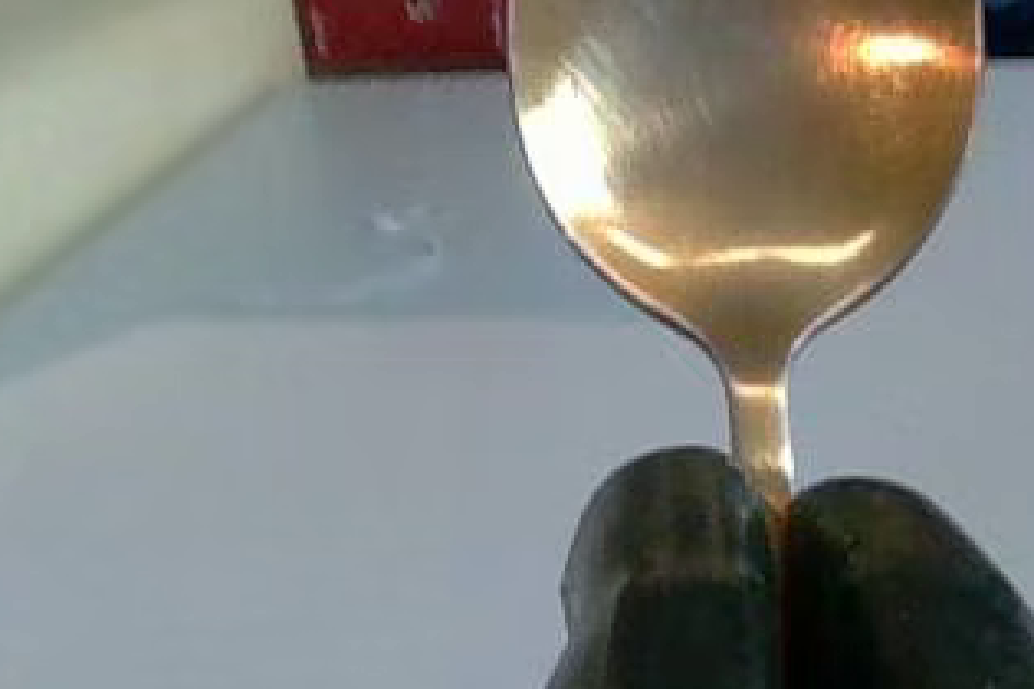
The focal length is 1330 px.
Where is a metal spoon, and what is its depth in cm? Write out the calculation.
Location: (743, 60)
Edges: (513, 78), (976, 78)
Apparent span = 976 − 513 = 463 px
Physical span ≈ 4.2 cm
Distance from the camera = focal length × physical span / apparent span = 1330 × 4.2 / 463 = 12.1 cm
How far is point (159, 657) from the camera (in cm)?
32.3
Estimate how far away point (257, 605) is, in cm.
33.9
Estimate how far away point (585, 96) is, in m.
0.120
